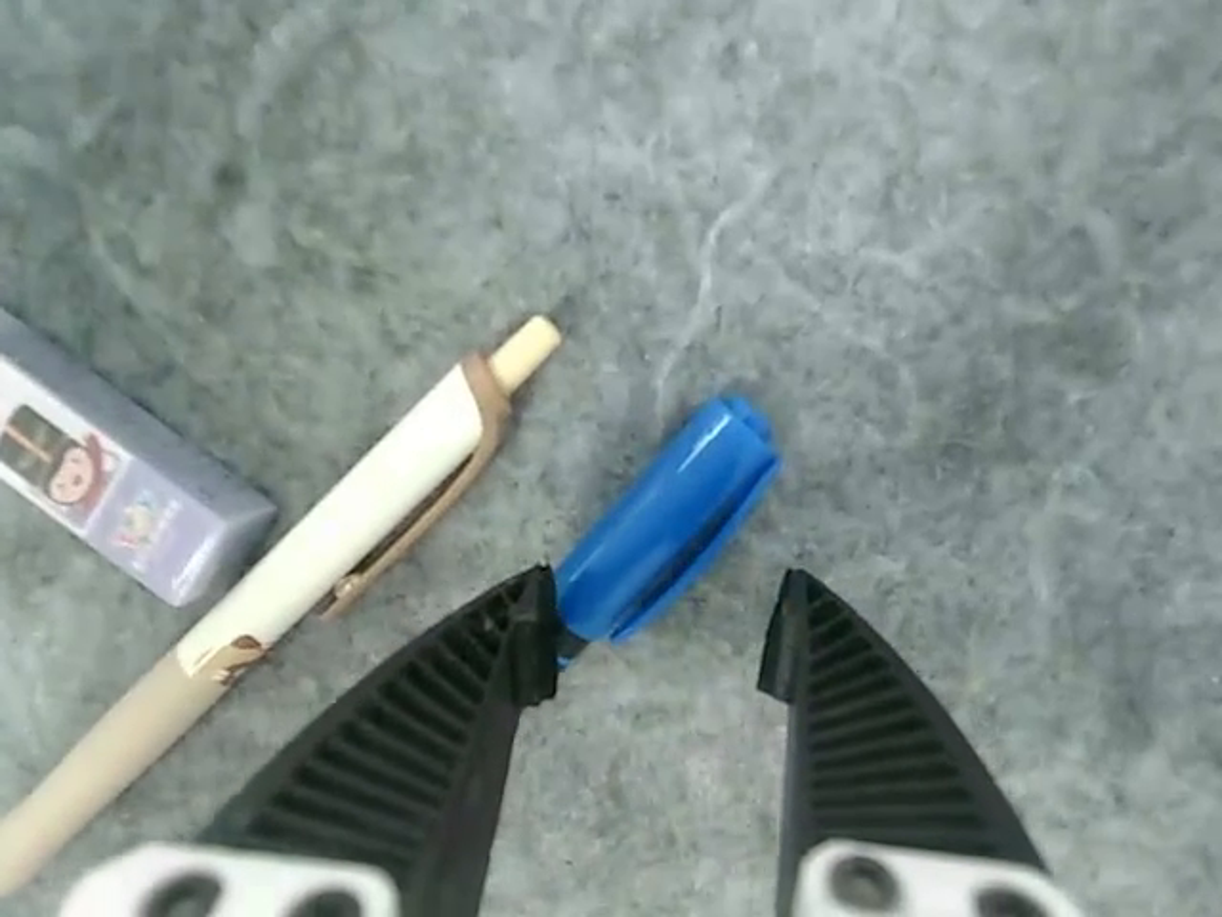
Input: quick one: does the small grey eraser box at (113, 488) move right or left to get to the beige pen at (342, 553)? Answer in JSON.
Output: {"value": "right"}
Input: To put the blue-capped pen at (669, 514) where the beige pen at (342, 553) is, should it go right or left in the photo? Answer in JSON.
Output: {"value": "left"}
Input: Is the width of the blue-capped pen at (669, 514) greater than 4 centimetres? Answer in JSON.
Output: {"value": false}
